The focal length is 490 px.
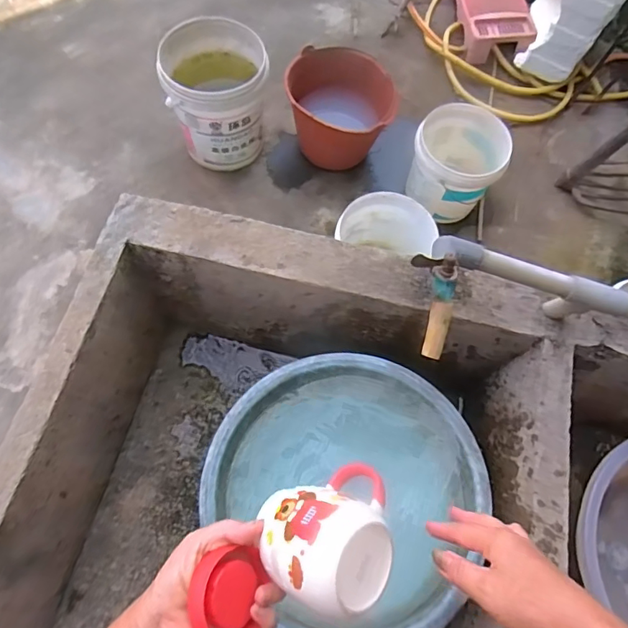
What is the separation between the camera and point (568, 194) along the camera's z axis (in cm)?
165.1

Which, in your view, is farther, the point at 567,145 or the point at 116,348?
the point at 567,145

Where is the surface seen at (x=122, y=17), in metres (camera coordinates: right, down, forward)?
(-0.729, -1.130, 1.887)

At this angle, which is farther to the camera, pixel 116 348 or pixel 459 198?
pixel 459 198

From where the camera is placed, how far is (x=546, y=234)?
5.160 feet

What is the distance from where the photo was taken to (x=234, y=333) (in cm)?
81.5

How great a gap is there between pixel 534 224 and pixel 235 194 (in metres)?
0.975

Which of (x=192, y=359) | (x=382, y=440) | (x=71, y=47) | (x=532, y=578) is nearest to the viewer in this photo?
(x=532, y=578)

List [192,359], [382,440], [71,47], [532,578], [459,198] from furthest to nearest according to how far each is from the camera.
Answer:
[71,47] > [459,198] > [192,359] > [382,440] > [532,578]

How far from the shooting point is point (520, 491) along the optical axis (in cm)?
59.3

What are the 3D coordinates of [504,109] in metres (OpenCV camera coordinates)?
(0.703, -0.753, 1.811)

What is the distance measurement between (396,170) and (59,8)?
57.89 inches

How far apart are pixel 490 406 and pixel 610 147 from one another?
3.783ft

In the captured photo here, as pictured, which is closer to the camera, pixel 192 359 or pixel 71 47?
pixel 192 359

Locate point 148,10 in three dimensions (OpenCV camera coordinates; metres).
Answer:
(-0.640, -1.170, 1.909)

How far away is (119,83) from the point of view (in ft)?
5.810

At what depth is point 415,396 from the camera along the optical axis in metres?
0.665

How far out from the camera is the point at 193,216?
27.50 inches

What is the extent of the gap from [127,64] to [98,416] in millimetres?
1574

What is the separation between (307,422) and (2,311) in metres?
1.163

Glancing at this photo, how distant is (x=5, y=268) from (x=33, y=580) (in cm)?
112.2

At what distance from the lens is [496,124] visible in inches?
55.10

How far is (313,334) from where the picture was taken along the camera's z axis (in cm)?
77.1
